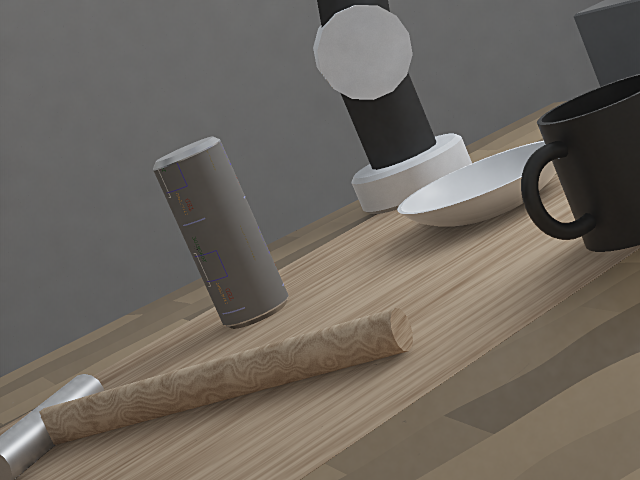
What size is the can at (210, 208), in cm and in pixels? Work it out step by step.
Physical span: about 13.6 cm
Opposite edges: (183, 147), (260, 320)
Apparent span = sqrt((260 - 183)^2 + (320 - 147)^2) = 189 px
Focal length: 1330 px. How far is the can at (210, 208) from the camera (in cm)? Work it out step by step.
Depth = focal length * physical span / apparent span = 1330 * 13.6 / 189 = 95.7 cm
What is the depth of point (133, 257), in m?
4.47
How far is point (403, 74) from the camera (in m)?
1.13
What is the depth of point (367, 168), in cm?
120.7
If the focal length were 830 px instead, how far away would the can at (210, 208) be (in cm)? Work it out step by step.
Depth = focal length * physical span / apparent span = 830 * 13.6 / 189 = 59.7 cm
